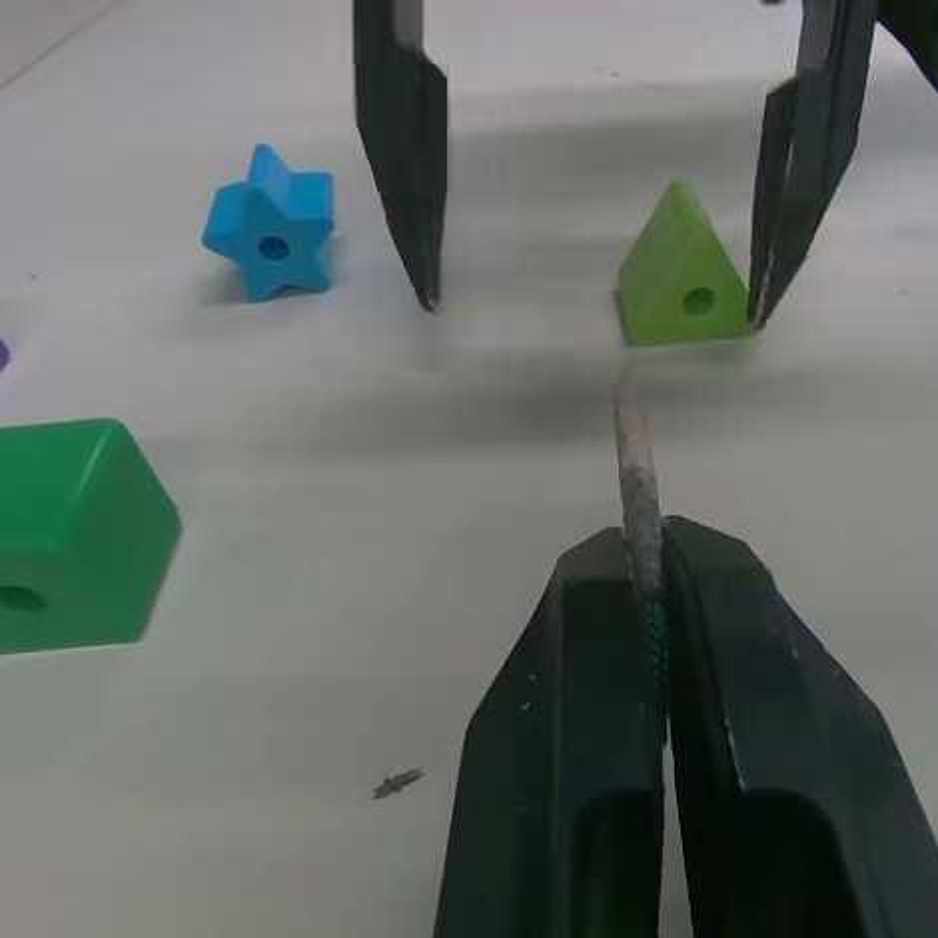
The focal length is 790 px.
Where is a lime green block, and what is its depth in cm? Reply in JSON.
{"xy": [58, 523], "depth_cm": 12.6}
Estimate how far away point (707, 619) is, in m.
0.074
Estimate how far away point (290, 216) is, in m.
0.202
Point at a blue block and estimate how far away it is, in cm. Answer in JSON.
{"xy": [270, 220], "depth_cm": 20.1}
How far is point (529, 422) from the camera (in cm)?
17.4
